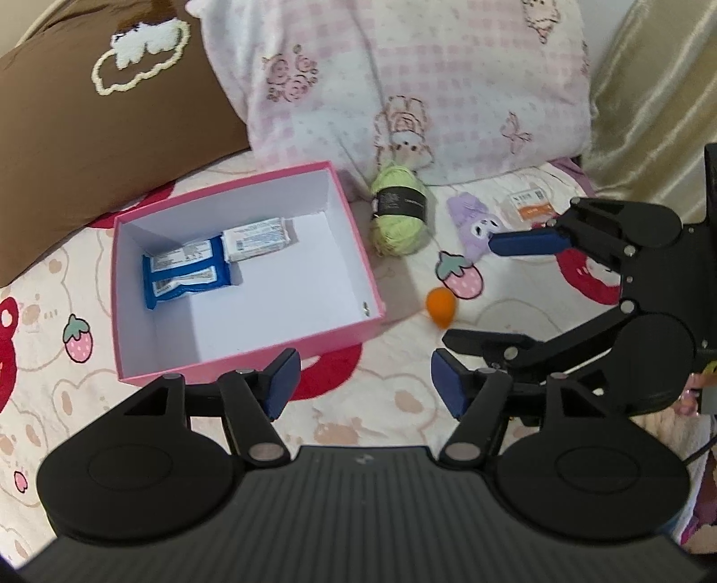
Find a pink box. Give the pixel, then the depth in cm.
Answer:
(372, 287), 33.5 cm

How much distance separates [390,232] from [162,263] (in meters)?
0.310

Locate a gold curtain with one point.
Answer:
(650,85)

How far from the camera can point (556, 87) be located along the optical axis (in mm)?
447

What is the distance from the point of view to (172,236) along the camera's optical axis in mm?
409

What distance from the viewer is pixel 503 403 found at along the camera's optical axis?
81mm

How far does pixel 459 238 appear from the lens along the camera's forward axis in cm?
49.4

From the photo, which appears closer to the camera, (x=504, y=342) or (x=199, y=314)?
(x=504, y=342)

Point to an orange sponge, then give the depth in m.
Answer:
(442,306), 0.421 m

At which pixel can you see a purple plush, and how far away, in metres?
(475, 224), 0.471 metres

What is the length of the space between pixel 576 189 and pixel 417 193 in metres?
0.388

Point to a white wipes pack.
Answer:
[256, 238]

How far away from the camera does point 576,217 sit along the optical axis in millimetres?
185

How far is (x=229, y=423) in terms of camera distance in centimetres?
7.2

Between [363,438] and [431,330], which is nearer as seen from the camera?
[363,438]

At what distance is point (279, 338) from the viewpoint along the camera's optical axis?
1.336 feet

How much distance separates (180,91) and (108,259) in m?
0.274

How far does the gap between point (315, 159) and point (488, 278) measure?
0.297m

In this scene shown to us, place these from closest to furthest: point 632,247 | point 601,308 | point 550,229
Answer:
point 632,247 → point 550,229 → point 601,308

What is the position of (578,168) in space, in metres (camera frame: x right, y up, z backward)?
(0.441, 0.220, -0.556)

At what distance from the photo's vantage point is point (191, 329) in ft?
1.293

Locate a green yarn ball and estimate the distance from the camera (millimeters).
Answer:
(399,211), 422 millimeters

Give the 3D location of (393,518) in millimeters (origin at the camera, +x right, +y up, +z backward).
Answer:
(5, -38, -43)
